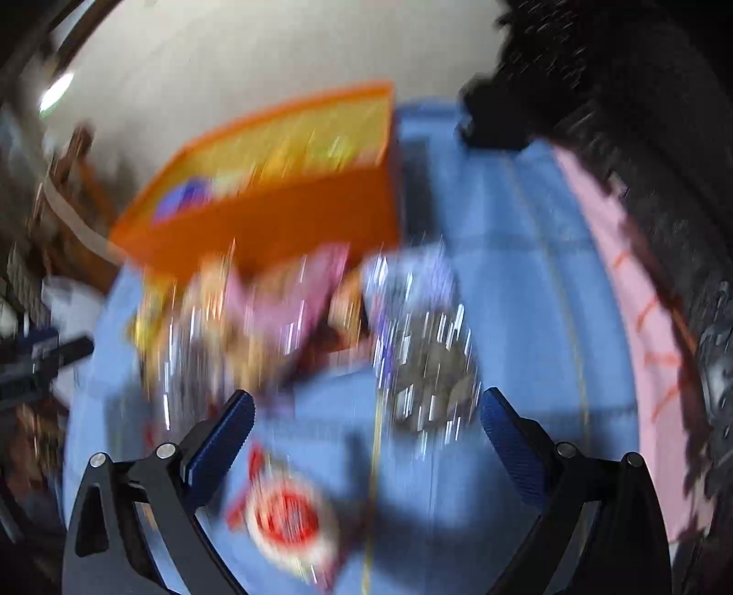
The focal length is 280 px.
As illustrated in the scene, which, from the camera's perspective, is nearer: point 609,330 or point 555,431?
point 555,431

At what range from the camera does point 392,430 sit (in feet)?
0.585

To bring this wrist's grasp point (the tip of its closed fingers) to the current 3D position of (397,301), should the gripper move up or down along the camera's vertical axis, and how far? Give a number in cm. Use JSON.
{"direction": "up", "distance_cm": 4.3}

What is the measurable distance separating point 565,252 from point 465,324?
13.5 cm

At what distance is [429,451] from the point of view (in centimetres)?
16.6

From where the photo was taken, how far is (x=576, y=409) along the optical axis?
15.3 cm

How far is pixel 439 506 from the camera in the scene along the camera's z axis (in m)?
0.144

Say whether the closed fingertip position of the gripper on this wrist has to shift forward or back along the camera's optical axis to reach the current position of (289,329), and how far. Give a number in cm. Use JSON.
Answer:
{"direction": "forward", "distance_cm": 4.5}

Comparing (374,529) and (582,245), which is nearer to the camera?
(374,529)

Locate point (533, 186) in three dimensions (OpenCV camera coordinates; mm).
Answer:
(202, -153, 276)

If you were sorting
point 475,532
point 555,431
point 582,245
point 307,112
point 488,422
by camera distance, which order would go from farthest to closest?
point 307,112 → point 582,245 → point 555,431 → point 475,532 → point 488,422

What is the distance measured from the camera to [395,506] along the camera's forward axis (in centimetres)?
15.0

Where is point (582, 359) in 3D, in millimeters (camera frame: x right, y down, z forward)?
(166, 37, 170)

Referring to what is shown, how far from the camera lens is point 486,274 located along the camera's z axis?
22.6 centimetres

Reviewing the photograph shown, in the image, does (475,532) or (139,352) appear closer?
(475,532)

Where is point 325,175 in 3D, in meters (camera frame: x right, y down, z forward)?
(-0.027, -0.088, 0.165)

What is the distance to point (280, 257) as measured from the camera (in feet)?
0.773

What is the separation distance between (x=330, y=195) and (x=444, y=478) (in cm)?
20.3

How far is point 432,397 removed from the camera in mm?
166

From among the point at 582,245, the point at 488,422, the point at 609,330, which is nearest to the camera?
the point at 488,422

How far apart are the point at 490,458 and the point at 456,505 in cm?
3.8

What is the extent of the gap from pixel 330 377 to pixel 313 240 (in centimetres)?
10.8

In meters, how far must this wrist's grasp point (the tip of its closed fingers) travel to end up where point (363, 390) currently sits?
0.071

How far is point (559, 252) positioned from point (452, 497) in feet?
0.761

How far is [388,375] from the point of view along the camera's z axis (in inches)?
6.74

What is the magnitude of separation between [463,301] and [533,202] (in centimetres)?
16.6

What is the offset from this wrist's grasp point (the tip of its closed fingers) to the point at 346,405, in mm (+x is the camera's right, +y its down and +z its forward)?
(-17, 31, 65)
